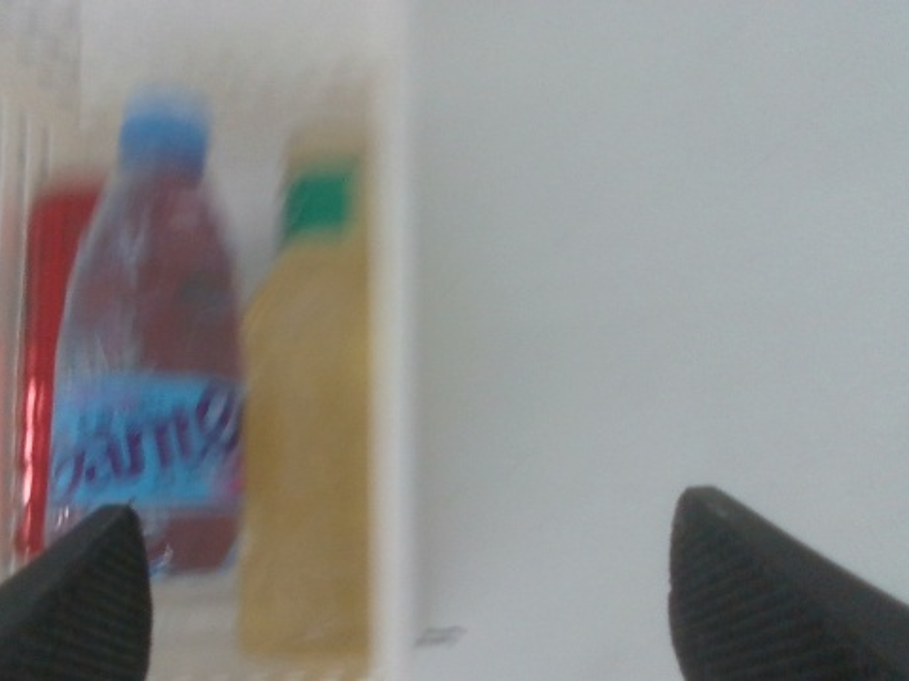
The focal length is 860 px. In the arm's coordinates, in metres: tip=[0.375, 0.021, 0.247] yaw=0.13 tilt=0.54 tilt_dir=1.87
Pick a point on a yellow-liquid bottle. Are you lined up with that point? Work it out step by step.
Yellow-liquid bottle: at (309, 454)
Spot straight below the gripper: (458, 511)
Error right in the image ≈ -0.046 m
Error up in the image ≈ 0.021 m
Image right, in the arm's axes = (cos(yaw), sin(yaw)) = (cos(0.13), sin(0.13)) = (0.992, 0.130)
Image up, in the arm's axes = (-sin(yaw), cos(yaw)) = (-0.130, 0.992)
Move = error right · image right + error up · image up = -0.046 · (0.992, 0.130) + 0.021 · (-0.130, 0.992) = (-0.048, 0.015) m
Target = tip + move = (0.375, 0.021) + (-0.048, 0.015) = (0.327, 0.036) m
Length of the move = √((-0.048)² + 0.015²) = 0.050 m
Lined up (within 0.02 m)? 0.050 ≥ 0.02, so no
